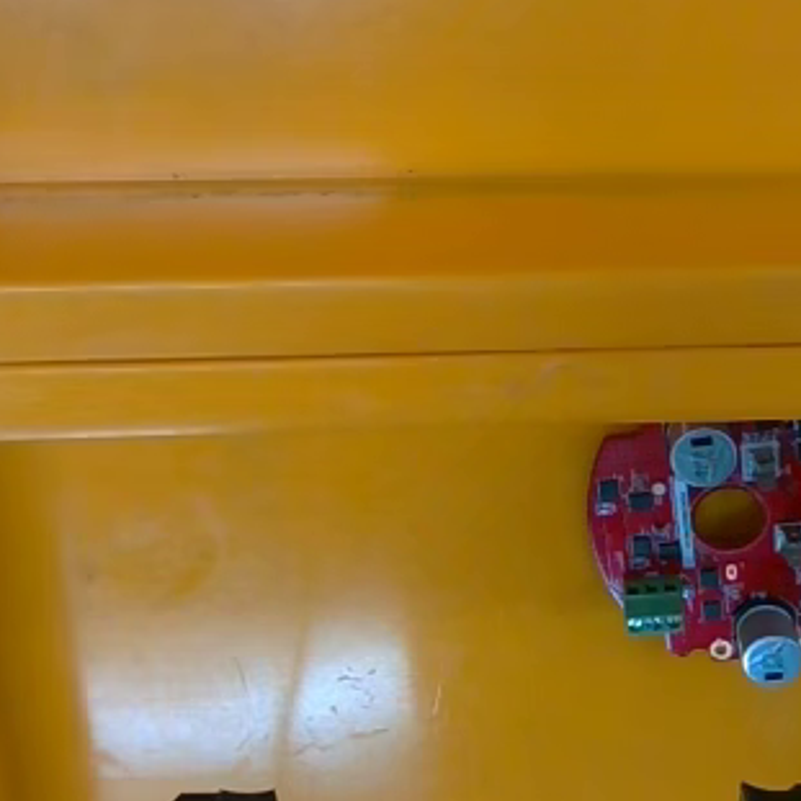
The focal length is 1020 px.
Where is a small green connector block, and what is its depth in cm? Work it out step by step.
Location: (645, 606)
Edge pixels: (652, 575), (652, 634)
Span in the image = 634 - 575 = 59 px
True span ≈ 1.6 cm
Depth = focal length · true span / span in the image = 1020 · 1.6 / 59 = 27.7 cm
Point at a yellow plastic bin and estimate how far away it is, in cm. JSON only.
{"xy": [323, 73], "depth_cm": 22.8}
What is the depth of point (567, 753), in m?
0.299
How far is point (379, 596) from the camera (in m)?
0.276
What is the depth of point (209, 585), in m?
0.271
